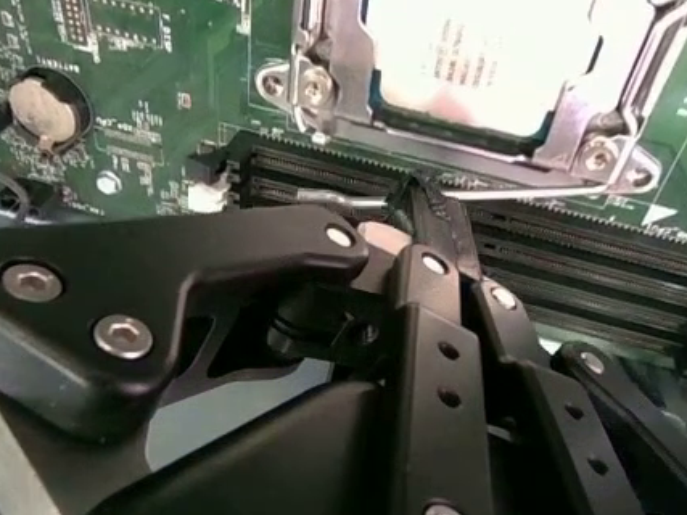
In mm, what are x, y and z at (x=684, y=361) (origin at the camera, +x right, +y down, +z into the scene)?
(99, 30, 178)

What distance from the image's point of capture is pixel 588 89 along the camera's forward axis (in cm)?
13.7

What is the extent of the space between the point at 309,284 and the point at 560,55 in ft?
0.24

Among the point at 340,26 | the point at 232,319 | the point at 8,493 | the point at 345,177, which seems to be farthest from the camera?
the point at 345,177

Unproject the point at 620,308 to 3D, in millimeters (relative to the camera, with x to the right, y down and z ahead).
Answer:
(80, 15, 180)

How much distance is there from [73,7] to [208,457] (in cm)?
14.1

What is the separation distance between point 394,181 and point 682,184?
73 mm

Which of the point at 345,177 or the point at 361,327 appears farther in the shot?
the point at 345,177

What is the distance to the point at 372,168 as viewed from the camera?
17.3cm

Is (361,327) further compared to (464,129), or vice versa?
(464,129)

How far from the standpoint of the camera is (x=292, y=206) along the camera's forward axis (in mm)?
116

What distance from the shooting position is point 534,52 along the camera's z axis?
134 mm

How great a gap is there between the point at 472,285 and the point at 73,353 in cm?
7.8

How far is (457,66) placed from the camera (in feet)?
0.46

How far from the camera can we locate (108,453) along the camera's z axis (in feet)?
0.24

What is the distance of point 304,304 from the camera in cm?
11.1

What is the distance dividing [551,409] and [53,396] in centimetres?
6.5

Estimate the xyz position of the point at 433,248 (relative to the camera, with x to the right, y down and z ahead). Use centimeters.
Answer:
(1.8, -0.2, 12.8)

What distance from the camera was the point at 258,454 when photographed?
0.243 ft

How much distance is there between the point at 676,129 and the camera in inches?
5.66

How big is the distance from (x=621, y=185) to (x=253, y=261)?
103mm

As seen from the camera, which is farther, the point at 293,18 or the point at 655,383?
the point at 655,383

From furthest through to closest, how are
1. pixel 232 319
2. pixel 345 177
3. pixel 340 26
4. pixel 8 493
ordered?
pixel 345 177 > pixel 340 26 > pixel 232 319 > pixel 8 493
